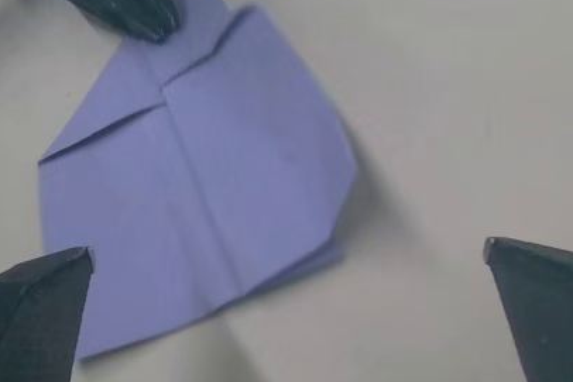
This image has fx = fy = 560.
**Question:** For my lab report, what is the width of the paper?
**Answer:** 91 mm.

